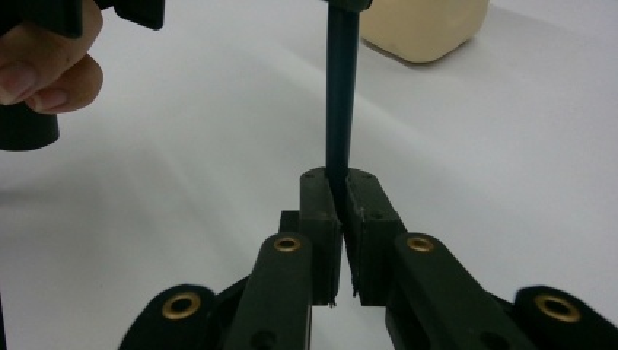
[INFO] farther object (the surface at (178, 21) | the surface at (566, 91)): The surface at (178, 21).
[INFO] the surface at (178, 21) distance from the surface at (566, 91): 36.8 cm.
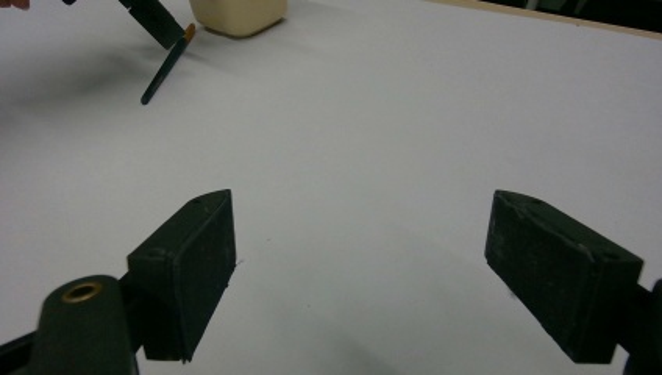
[INFO] farther object (the surface at (264, 36) | the surface at (195, 96)): The surface at (264, 36).
[INFO] the surface at (80, 107) distance from the surface at (397, 311): 28.6 cm.
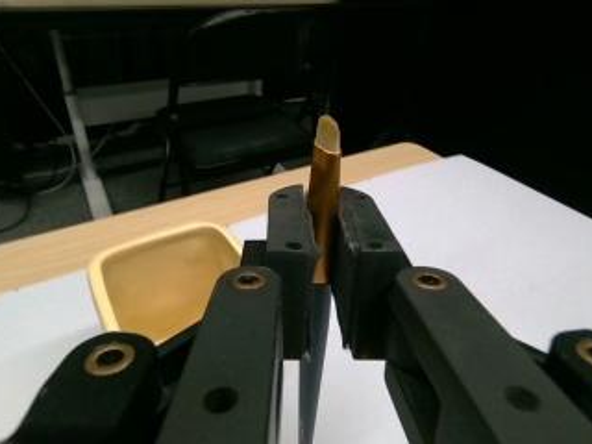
[INFO] farther object (the surface at (21, 189) | the surface at (65, 313)): The surface at (21, 189).
[INFO] the surface at (19, 198) distance from the surface at (119, 309): 164.0 cm.
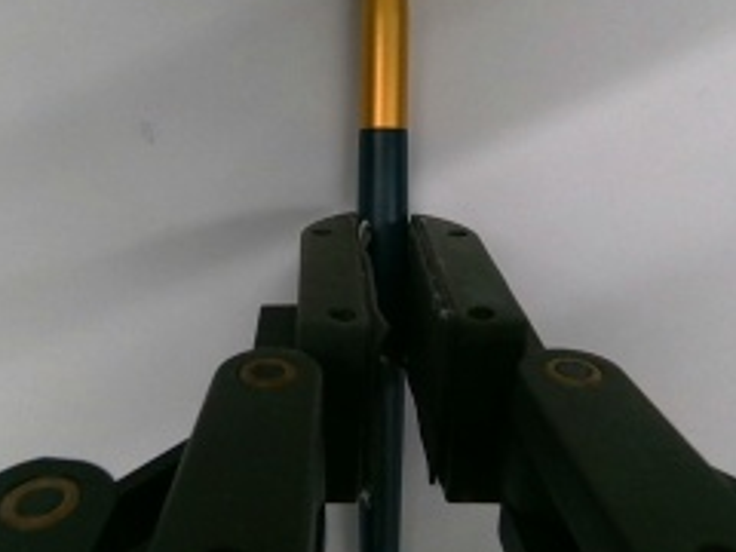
[INFO] the surface at (476, 53) distance from the surface at (259, 191): 4.1 cm.
